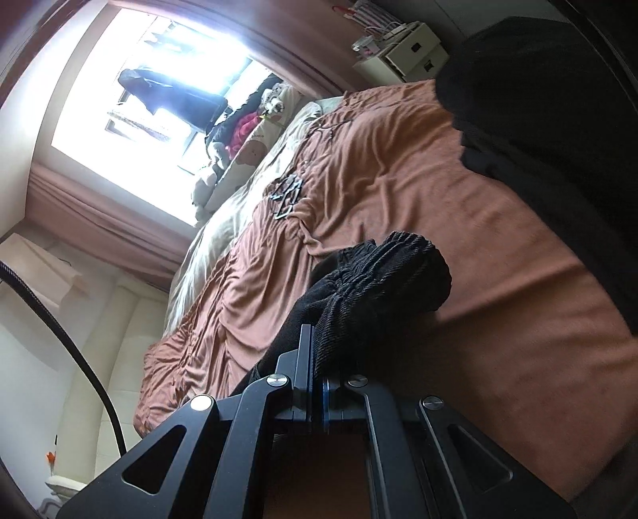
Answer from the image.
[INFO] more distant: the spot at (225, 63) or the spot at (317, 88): The spot at (225, 63)
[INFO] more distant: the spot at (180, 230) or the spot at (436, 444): The spot at (180, 230)
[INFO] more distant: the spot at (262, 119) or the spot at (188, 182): The spot at (188, 182)
